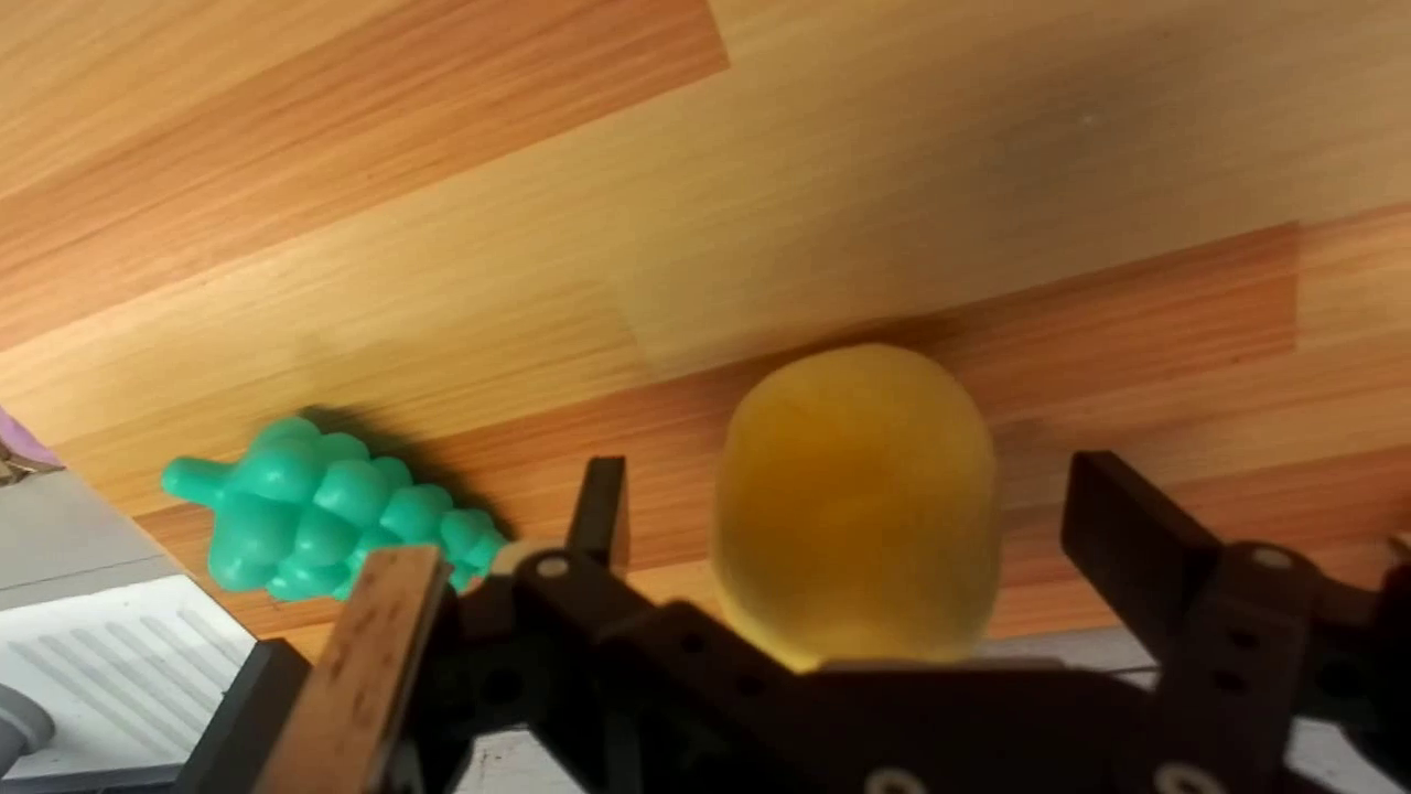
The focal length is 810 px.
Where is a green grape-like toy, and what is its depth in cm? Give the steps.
Position in the image: (315, 503)
Edges: (332, 434), (335, 598)
Size in pixels = sqrt((335 - 332)^2 + (598 - 434)^2) = 164 px
Real size: about 4.0 cm
Distance from the camera = focal length * real size / size in pixels = 810 * 4.0 / 164 = 19.8 cm
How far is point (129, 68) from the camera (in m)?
0.158
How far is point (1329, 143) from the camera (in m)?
0.137
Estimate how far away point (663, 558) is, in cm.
23.0
